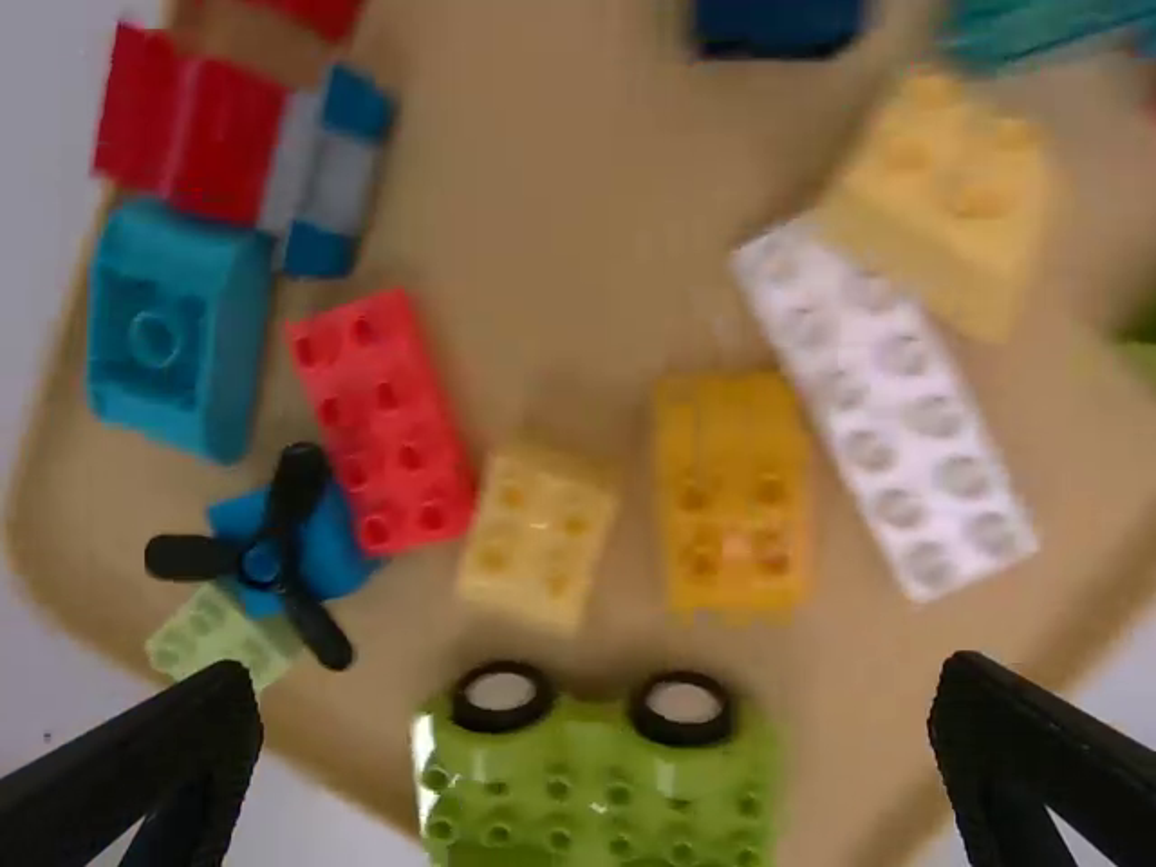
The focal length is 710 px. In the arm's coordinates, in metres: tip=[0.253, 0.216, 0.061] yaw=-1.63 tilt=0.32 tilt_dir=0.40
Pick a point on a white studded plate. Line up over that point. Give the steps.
White studded plate: at (887, 407)
Where the gripper would land: (647, 514)
Offset right in the image ≈ 0.055 m
Offset up in the image ≈ 0.029 m
Image right, in the arm's axes = (cos(yaw), sin(yaw)) = (cos(-1.63), sin(-1.63)) = (-0.059, -0.998)
Image up, in the arm's axes = (-sin(yaw), cos(yaw)) = (0.998, -0.059)
Move = offset right × image right + offset up × image up = 0.055 × (-0.059, -0.998) + 0.029 × (0.998, -0.059) = (0.026, -0.057) m
New position = tip + move = (0.253, 0.216) + (0.026, -0.057) = (0.279, 0.159) m
Distance to move = √(0.026² + (-0.057)²) = 0.063 m
Lined up already (within 0.02 m)? 0.063 ≥ 0.02, so no
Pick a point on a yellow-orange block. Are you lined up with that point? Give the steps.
Yellow-orange block: at (734, 494)
Where the gripper would land: (647, 514)
Offset right in the image ≈ 0.020 m
Offset up in the image ≈ 0.011 m
Image right, in the arm's axes = (cos(yaw), sin(yaw)) = (cos(-1.63), sin(-1.63)) = (-0.059, -0.998)
Image up, in the arm's axes = (-sin(yaw), cos(yaw)) = (0.998, -0.059)
Move = offset right × image right + offset up × image up = 0.020 × (-0.059, -0.998) + 0.011 × (0.998, -0.059) = (0.010, -0.021) m
New position = tip + move = (0.253, 0.216) + (0.010, -0.021) = (0.263, 0.195) m
Distance to move = √(0.010² + (-0.021)²) = 0.023 m
Lined up (within 0.02 m)? 0.023 ≥ 0.02, so no
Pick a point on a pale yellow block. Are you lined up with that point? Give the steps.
Pale yellow block: at (539, 535)
Where the gripper would land: (647, 514)
Offset right in the image ≈ -0.024 m
Offset up in the image ≈ 0.000 m
Image right, in the arm's axes = (cos(yaw), sin(yaw)) = (cos(-1.63), sin(-1.63)) = (-0.059, -0.998)
Image up, in the arm's axes = (-sin(yaw), cos(yaw)) = (0.998, -0.059)
Move = offset right × image right + offset up × image up = -0.024 × (-0.059, -0.998) + 0.000 × (0.998, -0.059) = (0.001, 0.024) m
New position = tip + move = (0.253, 0.216) + (0.001, 0.024) = (0.254, 0.240) m
Distance to move = √(0.001² + 0.024²) = 0.024 m
Lined up (within 0.02 m)? 0.024 ≥ 0.02, so no
